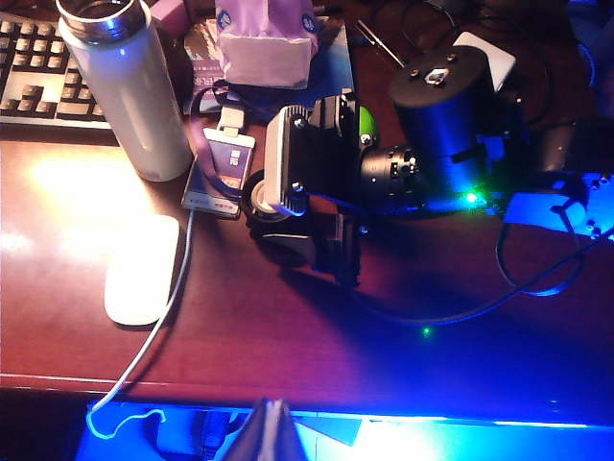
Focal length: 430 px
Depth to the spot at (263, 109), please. About 511 millimetres
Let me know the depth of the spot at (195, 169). About 475 millimetres
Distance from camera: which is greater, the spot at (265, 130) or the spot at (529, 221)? The spot at (265, 130)
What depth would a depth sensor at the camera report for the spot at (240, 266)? About 438 millimetres
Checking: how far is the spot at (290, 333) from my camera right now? About 412 millimetres
